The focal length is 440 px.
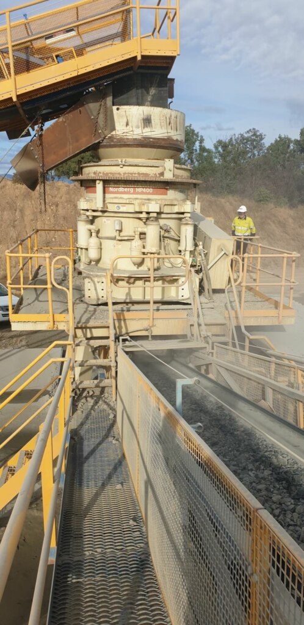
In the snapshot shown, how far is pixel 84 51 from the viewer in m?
8.02

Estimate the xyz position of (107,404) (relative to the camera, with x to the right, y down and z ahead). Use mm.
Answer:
(-685, 1412, 6703)

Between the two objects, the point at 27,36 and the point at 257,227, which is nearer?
the point at 27,36

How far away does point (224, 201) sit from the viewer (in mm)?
34938

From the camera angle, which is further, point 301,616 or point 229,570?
point 229,570

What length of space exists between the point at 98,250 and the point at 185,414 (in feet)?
14.0

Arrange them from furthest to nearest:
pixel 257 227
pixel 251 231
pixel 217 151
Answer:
1. pixel 217 151
2. pixel 257 227
3. pixel 251 231

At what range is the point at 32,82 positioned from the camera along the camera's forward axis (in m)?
7.87

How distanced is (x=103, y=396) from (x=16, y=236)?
23.4 meters

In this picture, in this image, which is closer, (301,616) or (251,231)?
(301,616)

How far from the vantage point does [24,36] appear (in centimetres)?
775

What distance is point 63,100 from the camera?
8617 mm

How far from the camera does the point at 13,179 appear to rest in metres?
31.0

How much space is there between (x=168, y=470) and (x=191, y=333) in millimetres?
4429

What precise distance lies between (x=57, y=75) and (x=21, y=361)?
16.9 ft

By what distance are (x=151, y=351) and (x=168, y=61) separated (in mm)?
5349

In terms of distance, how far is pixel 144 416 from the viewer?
4.10m

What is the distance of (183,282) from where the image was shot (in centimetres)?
737

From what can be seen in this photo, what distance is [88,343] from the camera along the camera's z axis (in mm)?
6984

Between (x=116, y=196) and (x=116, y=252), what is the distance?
1.06 metres

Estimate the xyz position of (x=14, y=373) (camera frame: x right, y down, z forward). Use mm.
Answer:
(-2257, 1006, 7199)

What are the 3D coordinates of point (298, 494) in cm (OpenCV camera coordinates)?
(115, 143, 345)

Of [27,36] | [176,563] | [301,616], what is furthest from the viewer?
[27,36]
